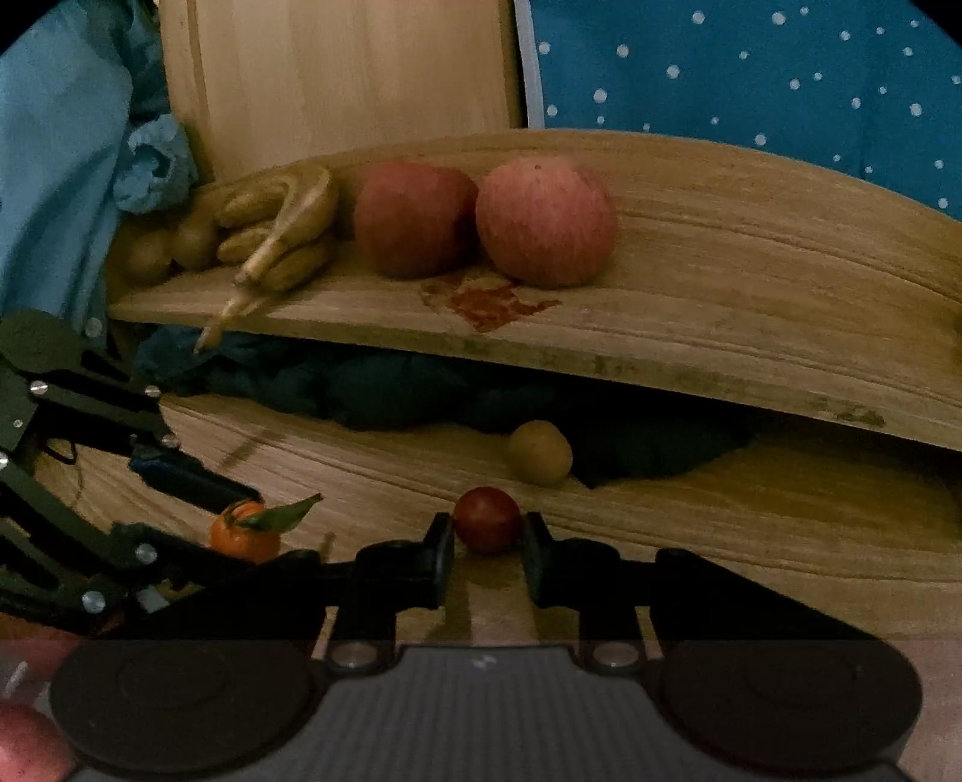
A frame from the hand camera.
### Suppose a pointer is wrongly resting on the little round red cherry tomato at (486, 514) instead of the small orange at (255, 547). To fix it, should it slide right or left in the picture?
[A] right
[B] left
[B]

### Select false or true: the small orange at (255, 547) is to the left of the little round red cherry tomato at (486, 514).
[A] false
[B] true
[B]

